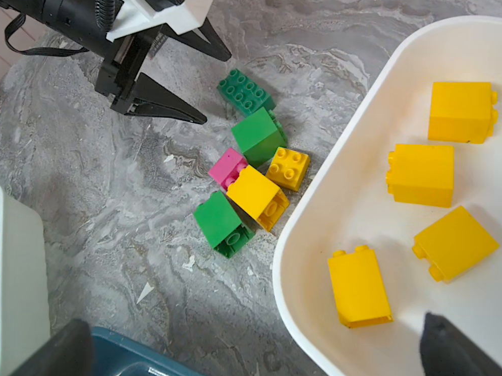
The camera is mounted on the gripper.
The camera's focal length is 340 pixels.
**Question:** If you stood beside the camera facing the same way as the lens, which side is the yellow lego at (362, 304) on, left or right?
**Answer:** Right.

**Question:** Would a gripper starting at the left edge of the image have less or more risk of hitting the yellow lego at (362, 304) than one at the right edge?
**Answer:** Less.

**Question:** Tearing strips off a print of this image starting at its bottom, which of the yellow lego at (362, 304) or the yellow brick at (419, 178) is torn away first?
**Answer:** The yellow lego.

